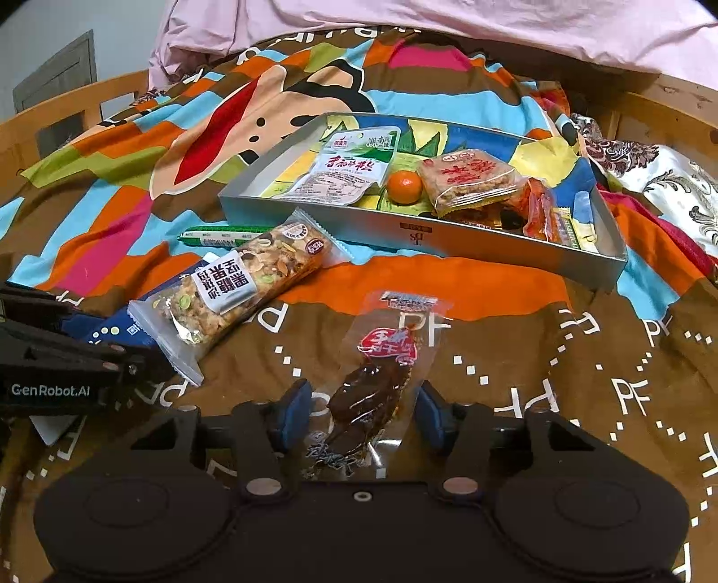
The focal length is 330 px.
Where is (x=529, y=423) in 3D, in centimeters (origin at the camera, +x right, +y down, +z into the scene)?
(4.5, 3.1, 7.8)

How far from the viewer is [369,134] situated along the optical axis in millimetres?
325

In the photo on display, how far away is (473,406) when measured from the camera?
9.4cm

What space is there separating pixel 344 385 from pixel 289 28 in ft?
2.53

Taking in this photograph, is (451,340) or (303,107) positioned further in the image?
(303,107)

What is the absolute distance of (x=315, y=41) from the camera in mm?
490

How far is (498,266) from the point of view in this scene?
0.22 m

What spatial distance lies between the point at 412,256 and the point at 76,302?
0.25 metres

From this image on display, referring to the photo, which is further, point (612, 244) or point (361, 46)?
point (361, 46)

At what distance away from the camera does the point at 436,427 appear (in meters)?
0.10

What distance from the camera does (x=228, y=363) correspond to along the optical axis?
161mm

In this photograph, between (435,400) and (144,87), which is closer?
(435,400)

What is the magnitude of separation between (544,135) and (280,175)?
0.37 m

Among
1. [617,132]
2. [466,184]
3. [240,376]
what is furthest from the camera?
[617,132]

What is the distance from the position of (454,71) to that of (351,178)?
334 mm

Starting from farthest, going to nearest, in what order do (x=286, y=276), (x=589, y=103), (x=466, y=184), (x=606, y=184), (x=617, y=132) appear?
(x=589, y=103), (x=617, y=132), (x=606, y=184), (x=466, y=184), (x=286, y=276)

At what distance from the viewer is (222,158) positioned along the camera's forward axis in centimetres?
37.9

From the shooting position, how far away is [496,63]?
0.48 meters

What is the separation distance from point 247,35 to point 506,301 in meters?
0.87

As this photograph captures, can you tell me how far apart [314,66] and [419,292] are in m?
0.48

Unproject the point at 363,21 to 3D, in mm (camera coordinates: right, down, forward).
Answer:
(2, -569, 481)

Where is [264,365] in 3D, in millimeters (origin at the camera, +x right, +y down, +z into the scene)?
(-50, 28, 163)

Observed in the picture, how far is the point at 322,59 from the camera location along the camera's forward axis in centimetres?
45.5
